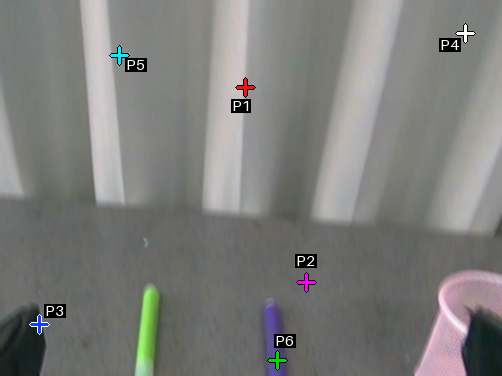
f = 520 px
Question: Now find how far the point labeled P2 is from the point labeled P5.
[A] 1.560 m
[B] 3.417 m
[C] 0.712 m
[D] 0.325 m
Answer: D

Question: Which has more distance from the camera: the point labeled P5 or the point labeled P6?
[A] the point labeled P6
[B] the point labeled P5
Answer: B

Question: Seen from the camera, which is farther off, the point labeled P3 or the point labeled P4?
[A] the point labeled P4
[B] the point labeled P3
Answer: A

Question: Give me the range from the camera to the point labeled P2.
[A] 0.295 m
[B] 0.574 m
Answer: B

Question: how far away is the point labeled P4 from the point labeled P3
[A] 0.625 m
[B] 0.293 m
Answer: A

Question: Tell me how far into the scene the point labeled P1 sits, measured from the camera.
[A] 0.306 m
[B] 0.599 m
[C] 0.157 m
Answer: B

